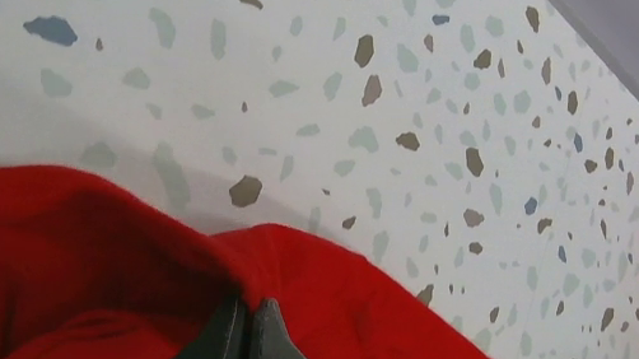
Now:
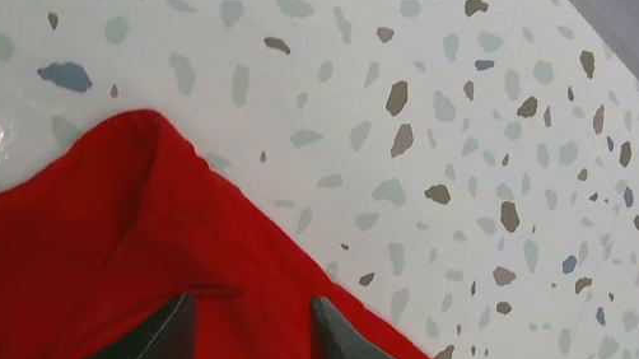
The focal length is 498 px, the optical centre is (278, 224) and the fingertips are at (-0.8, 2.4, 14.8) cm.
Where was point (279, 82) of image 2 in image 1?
[254, 35]
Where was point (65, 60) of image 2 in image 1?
[49, 14]
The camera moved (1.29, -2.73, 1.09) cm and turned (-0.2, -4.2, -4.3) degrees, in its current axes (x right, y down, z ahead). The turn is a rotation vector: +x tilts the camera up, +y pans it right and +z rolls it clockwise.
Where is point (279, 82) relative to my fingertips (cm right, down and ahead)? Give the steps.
Same point in image 1: (254, 35)
Lens distortion: small
Without the rotation = (254, 35) rotated by (0.2, 4.2, 4.3) degrees = (305, 33)
Disparity in y = 33 - 82 = -49 px
Pixels from centre = 33 - 224 = -191 px
Depth = (focal length · move down - pixels from centre · move ahead) / disparity = (498 · (-2.73) - (-191) · 1.09) / (-49) = (-1359.54 - (-208.19)) / (-49) = -1151.35 / (-49) = 23.5 cm
Right of the camera = (x - centre x) · depth / focal length = (279 - 278) · 23.5 / 498 = 0.0 cm
Down from the camera = (y - centre y) · depth / focal length = (82 - 224) · 23.5 / 498 = -6.7 cm
Offset = (right, down, depth) - fingertips = (0.0, -6.7, 23.5) - (-0.8, 2.4, 14.8) = (0.8, -9.1, 8.7) cm
Is that point where the fingertips would close? no
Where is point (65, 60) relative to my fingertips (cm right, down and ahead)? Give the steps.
Same point in image 1: (49, 14)
Lens distortion: small
Without the rotation = (49, 14) rotated by (0.2, 4.2, 4.3) degrees = (107, 3)
Disparity in y = 3 - 60 = -57 px
Pixels from centre = 3 - 224 = -221 px
Depth = (focal length · move down - pixels from centre · move ahead) / disparity = (498 · (-2.73) - (-221) · 1.09) / (-57) = (-1359.54 - (-240.89)) / (-57) = -1118.65 / (-57) = 19.6 cm
Right of the camera = (x - centre x) · depth / focal length = (65 - 278) · 19.6 / 498 = -8.4 cm
Down from the camera = (y - centre y) · depth / focal length = (60 - 224) · 19.6 / 498 = -6.5 cm
Offset = (right, down, depth) - fingertips = (-8.4, -6.5, 19.6) - (-0.8, 2.4, 14.8) = (-7.6, -8.9, 4.8) cm
Is that point where the fingertips would close? no
